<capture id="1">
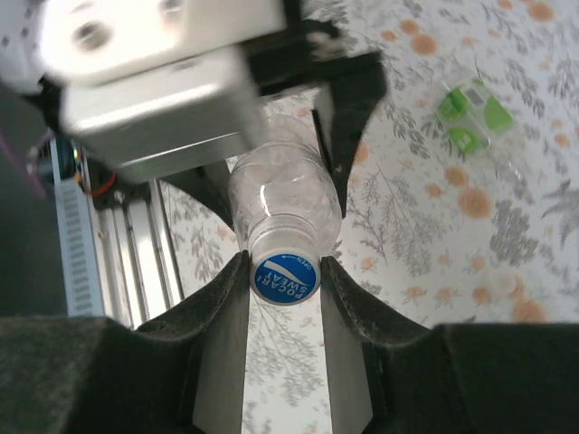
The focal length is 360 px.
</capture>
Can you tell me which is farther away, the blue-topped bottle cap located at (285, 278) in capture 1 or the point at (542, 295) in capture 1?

the point at (542, 295) in capture 1

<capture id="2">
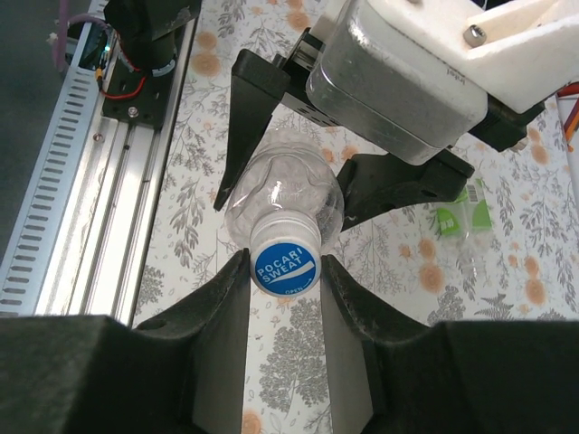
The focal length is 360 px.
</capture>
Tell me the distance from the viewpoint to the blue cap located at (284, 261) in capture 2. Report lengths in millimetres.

140 mm

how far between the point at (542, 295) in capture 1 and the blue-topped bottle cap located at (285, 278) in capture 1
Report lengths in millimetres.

428 mm

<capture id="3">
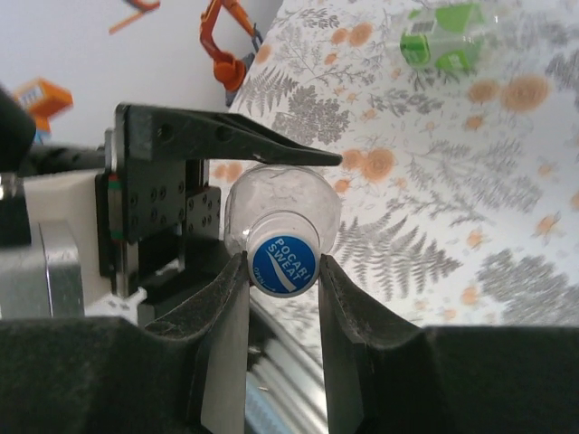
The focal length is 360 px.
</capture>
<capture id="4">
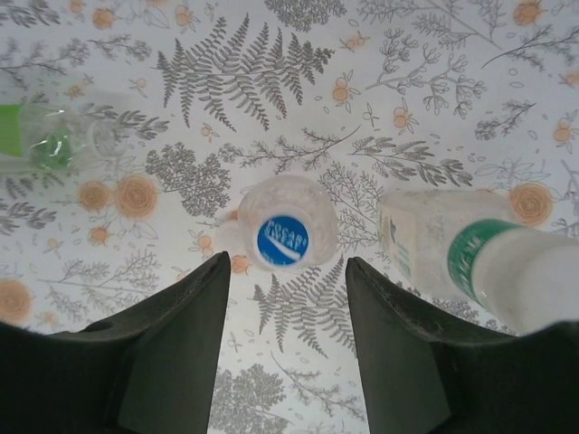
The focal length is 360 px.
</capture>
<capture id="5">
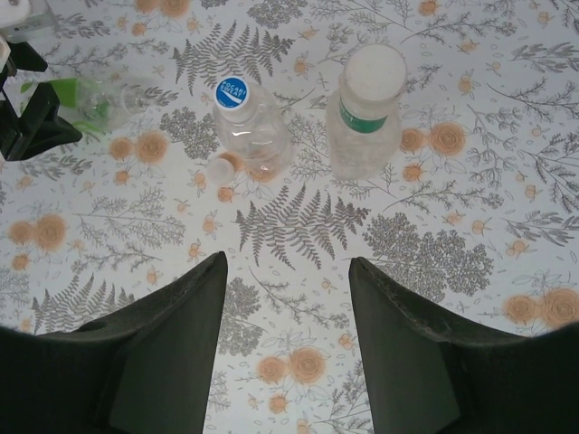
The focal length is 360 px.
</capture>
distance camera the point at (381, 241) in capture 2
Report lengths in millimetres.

496 mm

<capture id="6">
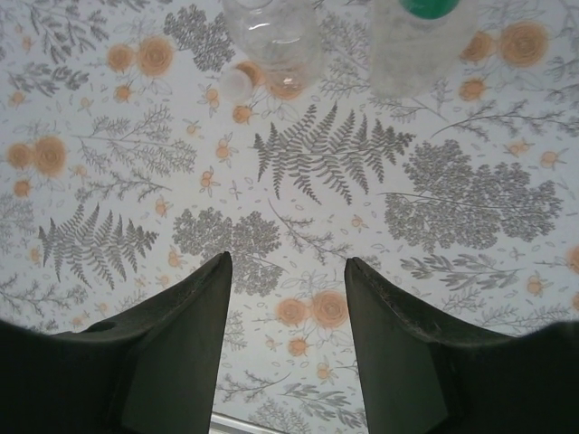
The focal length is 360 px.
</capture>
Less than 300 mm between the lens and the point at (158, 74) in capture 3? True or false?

false

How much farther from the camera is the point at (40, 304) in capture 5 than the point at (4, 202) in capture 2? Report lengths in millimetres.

79 mm

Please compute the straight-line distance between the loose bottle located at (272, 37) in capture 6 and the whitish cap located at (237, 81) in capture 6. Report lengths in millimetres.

125 mm

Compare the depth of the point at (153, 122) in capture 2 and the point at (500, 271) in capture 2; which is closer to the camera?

the point at (153, 122) in capture 2

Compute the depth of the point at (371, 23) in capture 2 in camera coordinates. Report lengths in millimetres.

80 mm

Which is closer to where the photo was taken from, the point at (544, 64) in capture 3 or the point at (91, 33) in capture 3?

the point at (544, 64) in capture 3

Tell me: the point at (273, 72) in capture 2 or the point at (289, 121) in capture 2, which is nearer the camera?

the point at (273, 72) in capture 2

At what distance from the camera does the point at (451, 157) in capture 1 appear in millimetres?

475 mm

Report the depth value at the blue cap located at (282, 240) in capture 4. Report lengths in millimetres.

166 mm

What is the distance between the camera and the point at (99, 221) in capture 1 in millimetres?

450 mm

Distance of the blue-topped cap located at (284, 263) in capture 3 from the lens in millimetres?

134 mm

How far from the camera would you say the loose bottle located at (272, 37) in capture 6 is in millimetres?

244 mm

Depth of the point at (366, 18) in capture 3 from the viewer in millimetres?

537 mm

